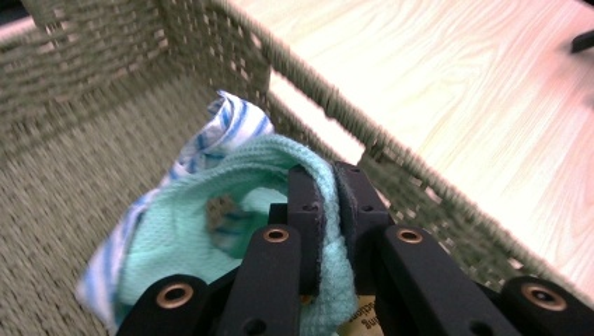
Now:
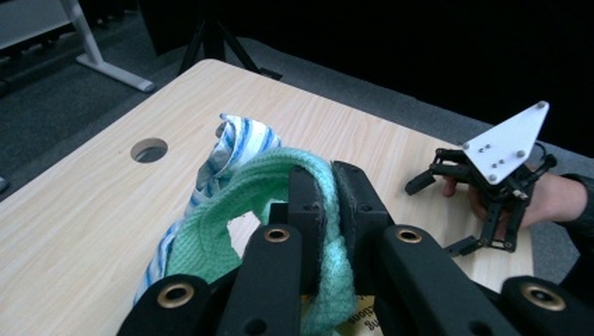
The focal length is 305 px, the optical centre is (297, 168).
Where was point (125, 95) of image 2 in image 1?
out of view
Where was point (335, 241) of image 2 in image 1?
moved
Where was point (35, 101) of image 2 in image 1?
out of view
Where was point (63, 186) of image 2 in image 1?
out of view
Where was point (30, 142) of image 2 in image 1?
out of view
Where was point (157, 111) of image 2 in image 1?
out of view
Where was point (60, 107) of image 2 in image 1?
out of view
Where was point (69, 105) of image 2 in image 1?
out of view
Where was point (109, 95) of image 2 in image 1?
out of view
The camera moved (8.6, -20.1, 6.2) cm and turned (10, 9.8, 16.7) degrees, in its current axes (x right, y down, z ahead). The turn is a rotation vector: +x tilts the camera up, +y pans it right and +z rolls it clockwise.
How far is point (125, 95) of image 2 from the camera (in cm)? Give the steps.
In image 1: out of view, so can't triangulate
Depth by eye ≈ 150.4 cm
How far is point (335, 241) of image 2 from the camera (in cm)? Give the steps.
In image 1: it moved, so can't triangulate
Depth by eye ≈ 8.7 cm
